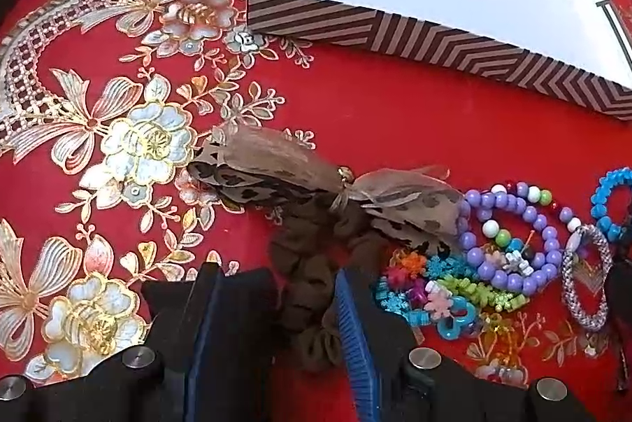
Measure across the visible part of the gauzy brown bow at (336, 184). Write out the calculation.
True size ≈ 13.0 cm
Endpoints: (198, 153), (457, 213)
Apparent size = √((457 - 198)² + (213 - 153)²) = 266 px
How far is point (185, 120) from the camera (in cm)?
23.4
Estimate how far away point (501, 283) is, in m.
0.189
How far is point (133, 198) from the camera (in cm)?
21.1
